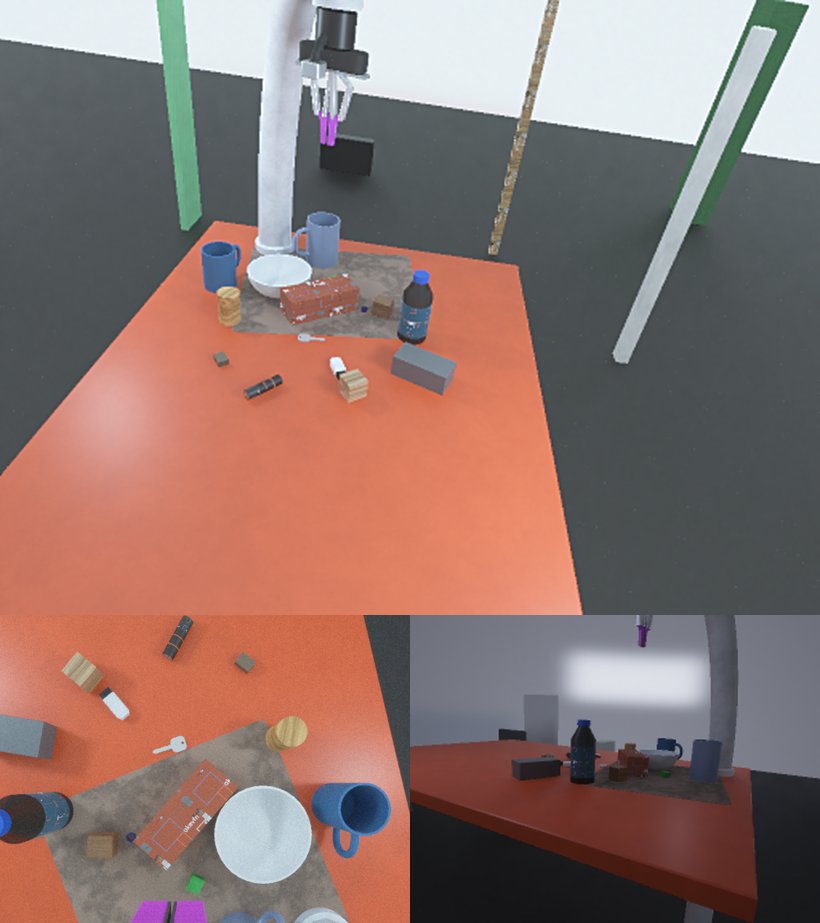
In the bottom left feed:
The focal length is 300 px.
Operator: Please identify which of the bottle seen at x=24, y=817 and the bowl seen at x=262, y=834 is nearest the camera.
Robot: bottle
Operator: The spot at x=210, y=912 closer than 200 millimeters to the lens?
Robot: no
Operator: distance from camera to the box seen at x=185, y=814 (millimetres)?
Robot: 402
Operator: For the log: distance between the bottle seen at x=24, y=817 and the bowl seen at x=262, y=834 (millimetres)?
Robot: 316
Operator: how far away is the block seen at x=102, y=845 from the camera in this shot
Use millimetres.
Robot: 415
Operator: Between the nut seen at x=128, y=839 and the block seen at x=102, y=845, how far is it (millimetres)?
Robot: 42
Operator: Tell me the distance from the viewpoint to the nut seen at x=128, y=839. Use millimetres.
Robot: 446
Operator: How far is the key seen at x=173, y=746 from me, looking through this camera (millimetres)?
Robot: 457
